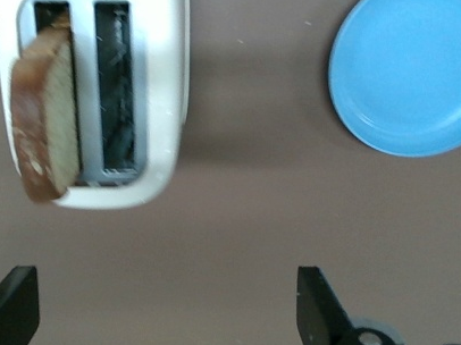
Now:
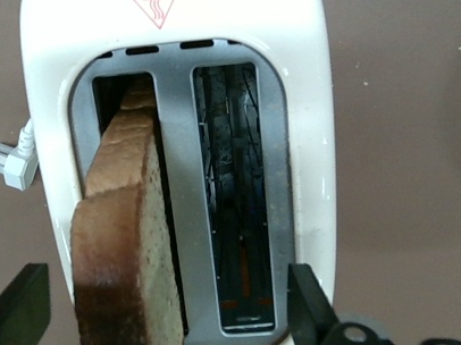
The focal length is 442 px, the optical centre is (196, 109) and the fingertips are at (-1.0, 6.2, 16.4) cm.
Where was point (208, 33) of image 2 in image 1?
out of view
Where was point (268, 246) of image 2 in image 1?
[133, 116]
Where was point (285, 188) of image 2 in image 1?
[144, 78]
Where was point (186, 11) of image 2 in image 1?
out of view
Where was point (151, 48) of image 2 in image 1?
out of view
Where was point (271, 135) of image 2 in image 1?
[137, 46]
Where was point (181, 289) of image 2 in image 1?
[79, 139]
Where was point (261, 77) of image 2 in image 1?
[132, 11]
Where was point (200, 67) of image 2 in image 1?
[98, 2]
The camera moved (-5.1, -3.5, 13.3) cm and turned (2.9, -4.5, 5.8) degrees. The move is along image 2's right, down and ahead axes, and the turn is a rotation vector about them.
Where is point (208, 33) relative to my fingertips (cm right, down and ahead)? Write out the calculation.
Match in image 1: out of view, so can't triangulate
Depth ≈ 16.9 cm
Right of the camera = (x − centre x) × depth / focal length = (208 − 196) × 16.9 / 442 = 0.5 cm
Down from the camera = (y − centre y) × depth / focal length = (33 − 109) × 16.9 / 442 = -2.9 cm
From the fingertips = (right, down, depth) − fingertips = (0.5, -2.9, 16.9) − (-1.0, 6.2, 16.4) = (1.5, -9.1, 0.5) cm
Between the fingers? no
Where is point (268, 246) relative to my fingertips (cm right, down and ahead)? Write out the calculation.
Match in image 1: (133, 116)
Lens distortion: small
With the camera's turn undone = (133, 116) rotated by (-2.9, 4.5, -5.8) degrees = (170, 143)
Disparity in y = 143 − 246 = -103 px
Pixels from centre = 143 − 109 = 34 px
Depth = (focal length × move down − pixels from centre × move ahead) / disparity = (442 × (-3.5) − 34 × 13.3) / (-103) = (-1547 − 452.2) / (-103) = -1999.2 / (-103) = 19.4 cm
Right of the camera = (x − centre x) × depth / focal length = (268 − 196) × 19.4 / 442 = 3.2 cm
Down from the camera = (y − centre y) × depth / focal length = (246 − 109) × 19.4 / 442 = 6.0 cm
From the fingertips = (right, down, depth) − fingertips = (3.2, 6.0, 19.4) − (-1.0, 6.2, 16.4) = (4.2, -0.2, 3.0) cm
Between the fingers? no
